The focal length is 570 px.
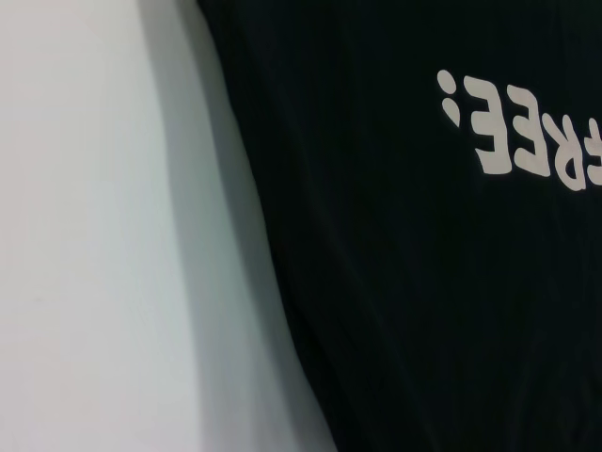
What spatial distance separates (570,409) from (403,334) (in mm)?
119

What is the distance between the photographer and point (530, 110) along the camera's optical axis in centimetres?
34.5

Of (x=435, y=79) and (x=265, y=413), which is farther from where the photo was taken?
(x=435, y=79)

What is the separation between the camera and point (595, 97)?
0.401 metres

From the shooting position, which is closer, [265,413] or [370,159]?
[265,413]

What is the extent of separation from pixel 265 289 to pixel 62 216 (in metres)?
0.073

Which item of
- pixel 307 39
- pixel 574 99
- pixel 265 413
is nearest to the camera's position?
pixel 265 413

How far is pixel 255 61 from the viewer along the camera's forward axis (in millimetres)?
219

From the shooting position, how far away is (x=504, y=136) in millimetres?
319

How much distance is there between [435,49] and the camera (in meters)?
0.302

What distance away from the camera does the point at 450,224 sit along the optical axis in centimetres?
26.9

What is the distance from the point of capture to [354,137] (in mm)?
243

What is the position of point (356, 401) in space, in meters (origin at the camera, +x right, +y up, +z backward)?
(0.022, -0.061, -0.203)

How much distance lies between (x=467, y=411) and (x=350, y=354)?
7.3cm

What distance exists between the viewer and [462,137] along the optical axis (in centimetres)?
29.3

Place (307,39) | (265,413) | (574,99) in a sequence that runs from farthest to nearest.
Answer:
(574,99), (307,39), (265,413)

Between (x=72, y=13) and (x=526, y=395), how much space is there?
0.812ft

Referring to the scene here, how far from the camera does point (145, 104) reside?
0.201 meters

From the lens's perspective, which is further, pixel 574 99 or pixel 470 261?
pixel 574 99

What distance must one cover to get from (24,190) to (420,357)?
15.9 cm

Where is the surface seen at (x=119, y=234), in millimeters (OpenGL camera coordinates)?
(-56, -2, -183)

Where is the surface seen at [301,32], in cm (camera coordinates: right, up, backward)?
(0.3, 8.2, -24.0)

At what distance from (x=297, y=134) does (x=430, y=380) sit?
0.370 feet
